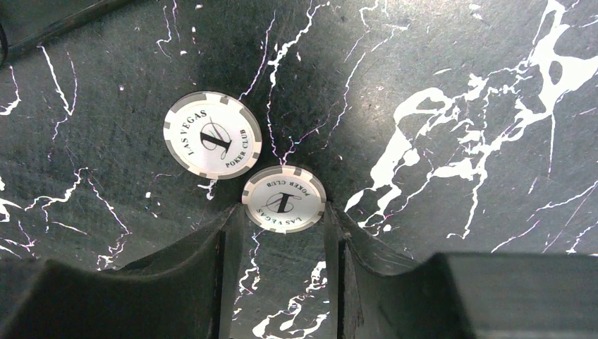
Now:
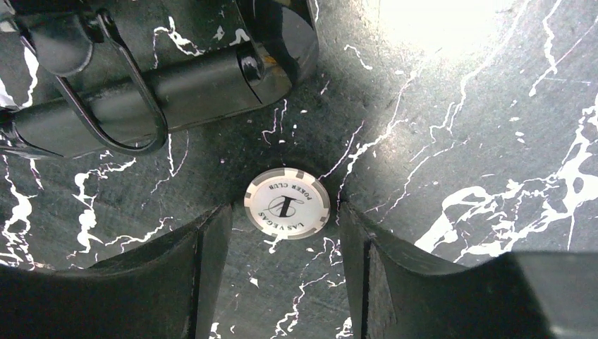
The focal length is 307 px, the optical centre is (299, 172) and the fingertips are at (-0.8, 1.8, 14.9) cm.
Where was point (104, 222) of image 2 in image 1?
[13, 182]
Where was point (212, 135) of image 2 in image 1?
[99, 53]
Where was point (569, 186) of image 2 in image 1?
[544, 74]
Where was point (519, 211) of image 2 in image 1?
[487, 116]
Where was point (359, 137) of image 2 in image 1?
[274, 35]
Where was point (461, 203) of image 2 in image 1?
[416, 112]
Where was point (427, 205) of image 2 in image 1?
[376, 120]
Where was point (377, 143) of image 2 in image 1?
[299, 41]
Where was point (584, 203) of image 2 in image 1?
[565, 96]
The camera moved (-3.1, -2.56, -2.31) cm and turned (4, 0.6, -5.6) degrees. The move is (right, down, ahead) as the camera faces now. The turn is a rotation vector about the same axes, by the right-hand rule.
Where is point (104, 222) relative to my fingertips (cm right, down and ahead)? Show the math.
Match in image 1: (13, 182)
Lens distortion: small
Corrected for the turn = (13, 182) rotated by (-4, -0.6, 5.6) degrees = (6, 175)
Parallax in x = 6 - 104 = -98 px
Pixels from centre = 6 - 299 = -293 px
Depth = (focal length · move right - pixels from centre · move ahead) / parallax = (307 · (-3.1) - (-293) · (-2.31)) / (-98) = (-951.7 - 676.83) / (-98) = -1628.53 / (-98) = 16.6 cm
Right of the camera ≈ -10.7 cm
Down from the camera ≈ 2.7 cm
Offset = (right, down, depth) - fingertips = (-10.7, 2.7, 16.6) - (-0.8, 1.8, 14.9) = (-9.9, 0.9, 1.7) cm
Between the fingers? no
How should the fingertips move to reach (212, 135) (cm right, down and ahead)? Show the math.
Match in image 1: (99, 53)
Lens distortion: small
Corrected for the turn = (99, 53) rotated by (-4, -0.6, 5.6) degrees = (111, 58)
Parallax in x = 111 - 212 = -101 px
Pixels from centre = 111 - 299 = -188 px
Depth = (focal length · move right - pixels from centre · move ahead) / parallax = (307 · (-3.1) - (-188) · (-2.31)) / (-101) = (-951.7 - 434.28) / (-101) = -1385.98 / (-101) = 13.7 cm
Right of the camera = (x - centre x) · depth / focal length = (212 - 299) · 13.7 / 307 = -3.9 cm
Down from the camera = (y - centre y) · depth / focal length = (135 - 172) · 13.7 / 307 = -1.7 cm
Offset = (right, down, depth) - fingertips = (-3.9, -1.7, 13.7) - (-0.8, 1.8, 14.9) = (-3.1, -3.5, -1.2) cm
Between the fingers? no
